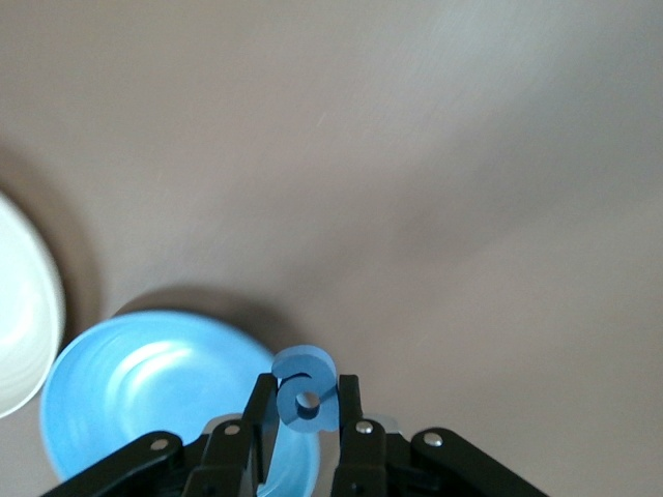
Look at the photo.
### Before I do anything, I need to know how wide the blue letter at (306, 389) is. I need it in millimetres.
Around 22 millimetres across.

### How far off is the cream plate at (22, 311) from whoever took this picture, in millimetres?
I'd estimate 290 millimetres.

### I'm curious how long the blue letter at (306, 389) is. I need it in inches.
Roughly 1.3 inches.

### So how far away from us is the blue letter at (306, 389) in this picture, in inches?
Estimated at 5.9 inches.

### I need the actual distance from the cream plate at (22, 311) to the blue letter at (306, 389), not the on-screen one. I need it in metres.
Estimated: 0.259 metres.

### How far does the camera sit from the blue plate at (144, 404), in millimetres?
Maybe 300 millimetres.

